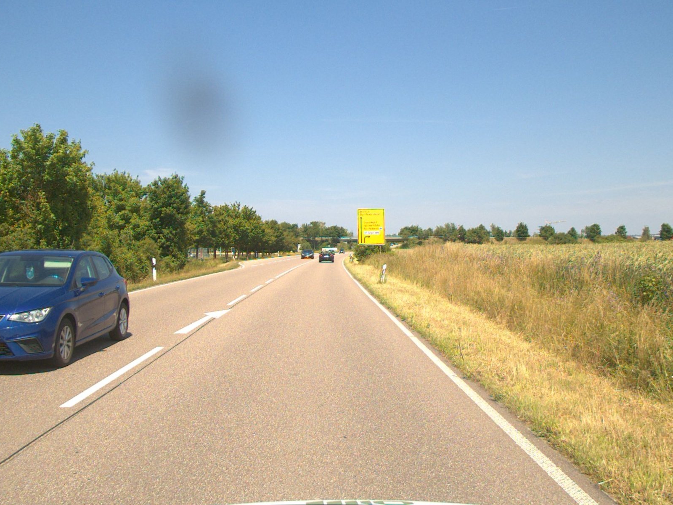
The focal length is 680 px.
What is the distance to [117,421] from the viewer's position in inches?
235

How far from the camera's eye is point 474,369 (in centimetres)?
853

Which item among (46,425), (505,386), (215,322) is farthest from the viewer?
(215,322)

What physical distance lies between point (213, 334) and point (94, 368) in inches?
145

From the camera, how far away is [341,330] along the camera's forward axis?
507 inches

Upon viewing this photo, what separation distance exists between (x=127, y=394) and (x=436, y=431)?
10.7 feet

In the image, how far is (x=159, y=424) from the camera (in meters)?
5.98

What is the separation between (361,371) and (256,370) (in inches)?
52.4

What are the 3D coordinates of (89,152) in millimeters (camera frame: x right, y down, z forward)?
(-8959, -3472, 24430)

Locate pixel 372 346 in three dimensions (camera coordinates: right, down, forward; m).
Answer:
(0.58, 1.43, 10.81)

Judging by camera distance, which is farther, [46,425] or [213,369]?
[213,369]

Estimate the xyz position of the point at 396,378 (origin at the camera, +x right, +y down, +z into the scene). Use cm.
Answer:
(72, 144, 817)

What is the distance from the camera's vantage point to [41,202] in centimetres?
2223

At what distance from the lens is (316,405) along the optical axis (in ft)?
22.1

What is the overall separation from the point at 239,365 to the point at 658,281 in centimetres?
863

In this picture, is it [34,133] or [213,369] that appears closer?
[213,369]

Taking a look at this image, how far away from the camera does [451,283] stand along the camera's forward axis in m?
22.3

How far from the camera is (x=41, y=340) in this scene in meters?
9.20

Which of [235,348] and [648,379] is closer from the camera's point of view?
[648,379]

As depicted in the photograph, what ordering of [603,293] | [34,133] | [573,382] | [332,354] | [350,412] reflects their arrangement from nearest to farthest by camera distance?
[350,412], [573,382], [332,354], [603,293], [34,133]

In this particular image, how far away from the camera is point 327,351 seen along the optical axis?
10353mm

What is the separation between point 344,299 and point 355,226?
1879 inches

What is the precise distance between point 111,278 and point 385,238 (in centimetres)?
6118
